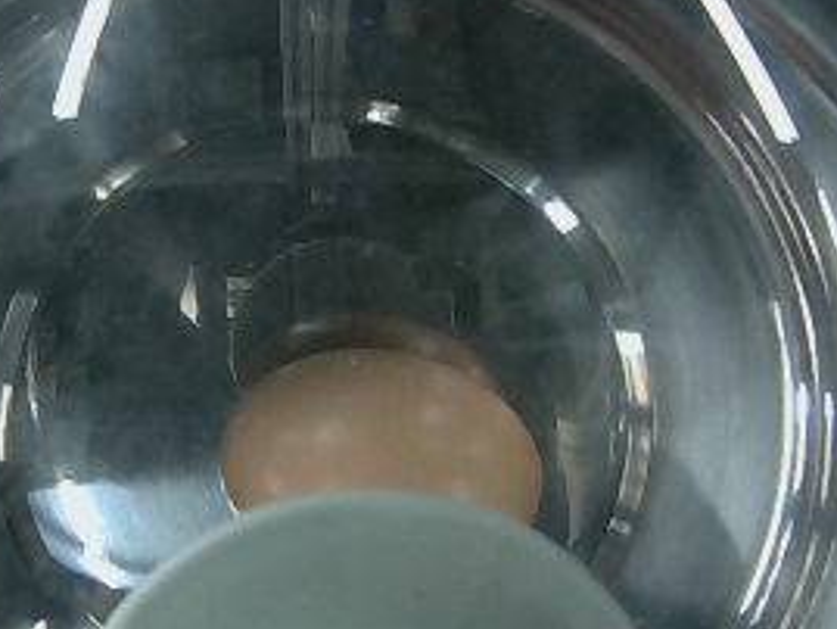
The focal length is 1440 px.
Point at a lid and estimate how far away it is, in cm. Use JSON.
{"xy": [318, 1], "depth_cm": 22.2}
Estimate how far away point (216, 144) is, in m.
0.243
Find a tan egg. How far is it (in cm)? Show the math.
Position in the image: (359, 415)
Endpoints: (229, 424), (530, 437)
Apparent span = sqrt((530 - 229)^2 + (437 - 424)^2) = 301 px
Real span: about 5.3 cm
Depth = focal length * real span / apparent span = 1440 * 5.3 / 301 = 25.4 cm
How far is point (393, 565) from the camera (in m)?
0.153
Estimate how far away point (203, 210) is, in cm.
24.9
